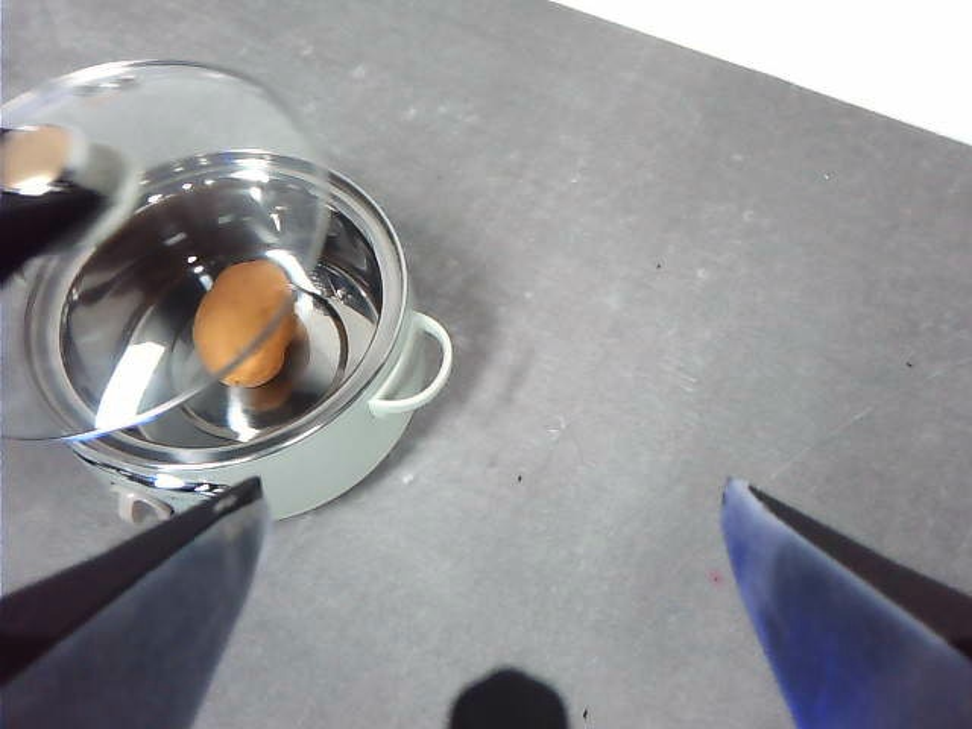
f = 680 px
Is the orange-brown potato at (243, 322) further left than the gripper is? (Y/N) Y
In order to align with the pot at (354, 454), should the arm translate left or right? left
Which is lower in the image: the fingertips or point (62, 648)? point (62, 648)
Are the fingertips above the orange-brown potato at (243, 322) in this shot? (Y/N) N
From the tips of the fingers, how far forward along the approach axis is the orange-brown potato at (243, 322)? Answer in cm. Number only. 32.3
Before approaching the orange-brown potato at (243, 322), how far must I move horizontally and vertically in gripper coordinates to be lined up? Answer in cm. 16.9 left; 6.9 down
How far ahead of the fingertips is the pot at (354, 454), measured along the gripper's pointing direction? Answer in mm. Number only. 286
